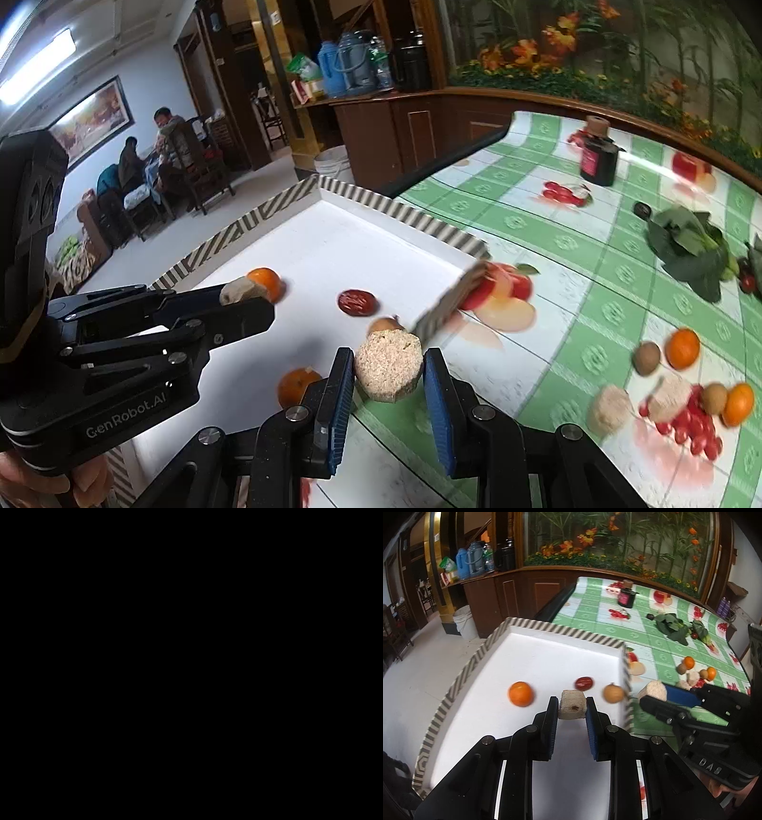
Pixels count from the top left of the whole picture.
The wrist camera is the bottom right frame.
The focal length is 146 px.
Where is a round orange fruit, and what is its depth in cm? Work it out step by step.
Location: (521, 694)
Edges: (515, 682), (527, 706)
Span in the image = √((527 - 515)² + (706 - 682)²) = 27 px
Actual span ≈ 3.3 cm
Depth = focal length · actual span / span in the image = 146 · 3.3 / 27 = 17.8 cm
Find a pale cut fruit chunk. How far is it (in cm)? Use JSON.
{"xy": [571, 708], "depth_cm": 10.7}
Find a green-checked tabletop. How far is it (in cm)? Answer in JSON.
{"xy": [641, 635], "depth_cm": 32.5}
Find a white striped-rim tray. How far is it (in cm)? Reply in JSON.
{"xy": [534, 663], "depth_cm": 22.7}
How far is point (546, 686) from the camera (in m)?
0.20
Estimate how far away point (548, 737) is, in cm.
7.7
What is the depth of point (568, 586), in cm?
52.2
